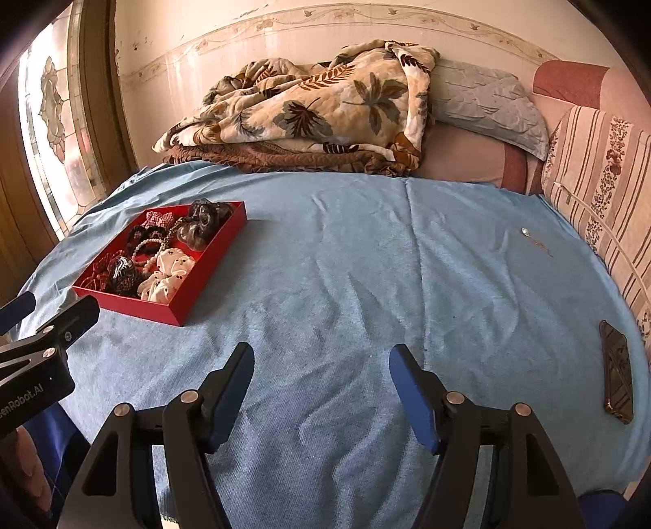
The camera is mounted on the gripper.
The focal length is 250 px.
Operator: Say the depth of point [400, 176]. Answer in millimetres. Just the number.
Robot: 568
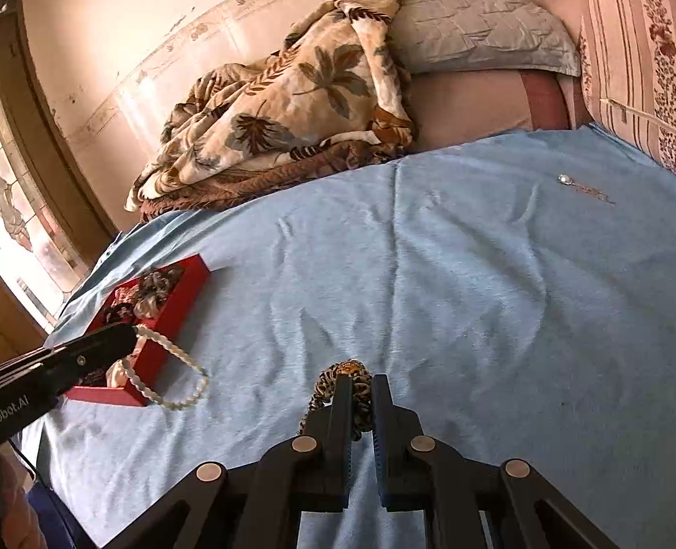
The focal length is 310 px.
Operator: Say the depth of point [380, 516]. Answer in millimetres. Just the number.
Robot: 132
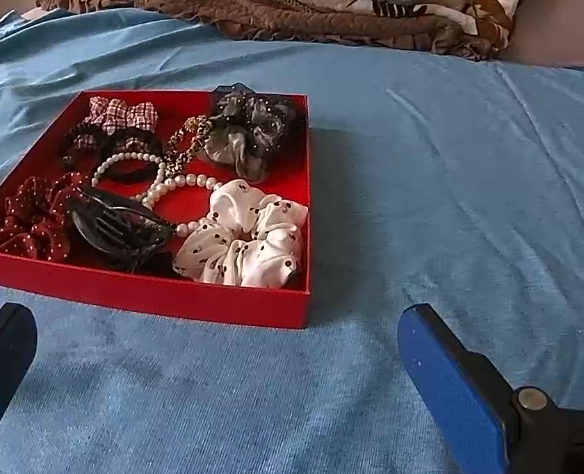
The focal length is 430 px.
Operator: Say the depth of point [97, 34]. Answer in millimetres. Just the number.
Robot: 593
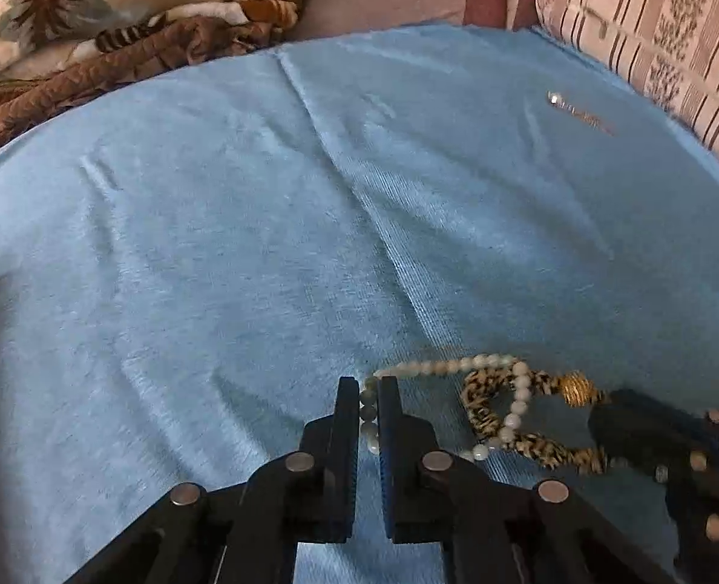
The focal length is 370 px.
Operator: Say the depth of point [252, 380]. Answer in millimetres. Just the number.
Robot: 144
